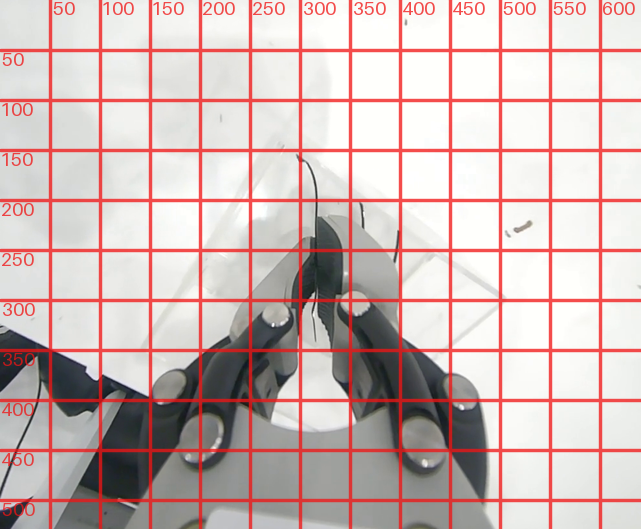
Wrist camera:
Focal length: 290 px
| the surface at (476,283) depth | 5.8 inches |
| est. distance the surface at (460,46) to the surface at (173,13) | 4.0 inches |
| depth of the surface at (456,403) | 2.8 inches |
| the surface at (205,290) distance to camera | 5.7 inches |
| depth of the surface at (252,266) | 5.5 inches |
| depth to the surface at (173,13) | 3.6 inches |
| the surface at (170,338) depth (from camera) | 6.3 inches |
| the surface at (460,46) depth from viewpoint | 3.8 inches |
